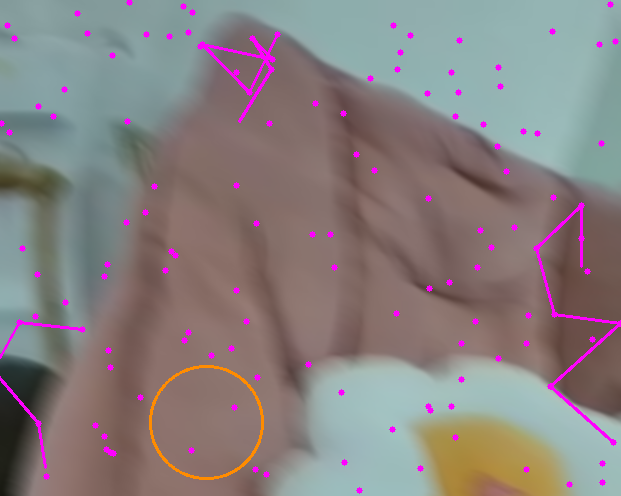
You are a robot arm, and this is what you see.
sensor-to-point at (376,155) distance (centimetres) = 37.3
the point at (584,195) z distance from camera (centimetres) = 48.9
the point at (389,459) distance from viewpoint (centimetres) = 14.7
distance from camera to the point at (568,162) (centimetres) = 97.8
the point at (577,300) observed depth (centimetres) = 41.6
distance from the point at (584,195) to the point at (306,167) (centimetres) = 46.9
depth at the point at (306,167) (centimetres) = 29.6
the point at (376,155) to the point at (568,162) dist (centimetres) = 95.2
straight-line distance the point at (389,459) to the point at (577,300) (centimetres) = 42.8
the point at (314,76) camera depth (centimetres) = 37.5
